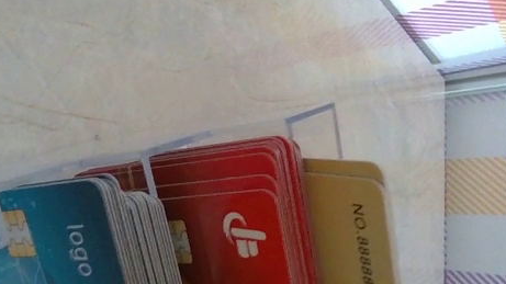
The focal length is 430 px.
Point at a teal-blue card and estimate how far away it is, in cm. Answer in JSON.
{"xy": [59, 277], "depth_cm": 9.5}
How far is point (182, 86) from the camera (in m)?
0.212
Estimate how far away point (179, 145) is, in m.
0.209
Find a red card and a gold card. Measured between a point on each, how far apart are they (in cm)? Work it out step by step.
Red card: pixel (246, 212), depth: about 9.3 cm
Gold card: pixel (356, 245), depth: about 8.9 cm
Difference across the image: about 2.3 cm
Depth difference = 9.3 - 8.9 = 0.4 cm
Distance = sqrt(difference across the image^2 + depth difference^2) = sqrt(2.3^2 + 0.4^2) = 2.3 cm
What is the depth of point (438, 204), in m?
0.584
